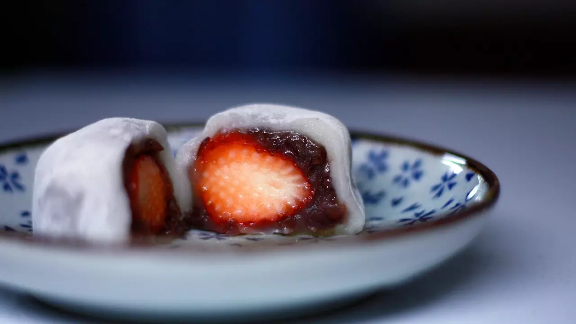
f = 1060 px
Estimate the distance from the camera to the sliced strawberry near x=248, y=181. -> 28.9 centimetres
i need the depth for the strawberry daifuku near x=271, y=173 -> 28.8 centimetres
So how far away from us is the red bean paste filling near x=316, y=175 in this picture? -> 28.5 centimetres
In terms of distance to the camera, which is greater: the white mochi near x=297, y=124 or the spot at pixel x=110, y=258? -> The white mochi near x=297, y=124
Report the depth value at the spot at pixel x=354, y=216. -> 28.1 centimetres
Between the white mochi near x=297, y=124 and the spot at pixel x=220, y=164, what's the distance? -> 2.4 centimetres
